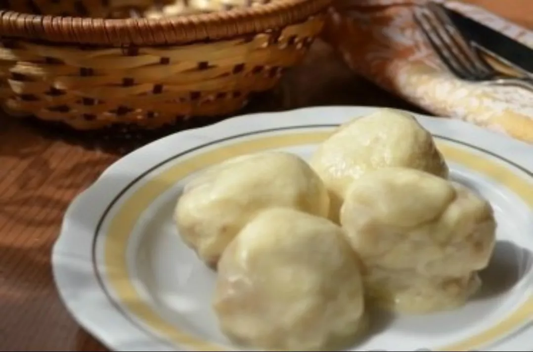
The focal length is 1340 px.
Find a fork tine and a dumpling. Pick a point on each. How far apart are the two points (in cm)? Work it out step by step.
Fork tine: pixel (439, 44), depth ≈ 70.6 cm
Dumpling: pixel (418, 238), depth ≈ 48.7 cm
Difference in the image plane ≈ 9.8 cm
Depth difference = 70.6 - 48.7 = 21.9 cm
Total distance = √(difference in the image plane² + depth difference²) = √(9.8² + 21.9²) = 24.0 cm
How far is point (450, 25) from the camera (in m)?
0.724
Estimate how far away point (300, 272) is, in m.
0.470
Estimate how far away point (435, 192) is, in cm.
48.9
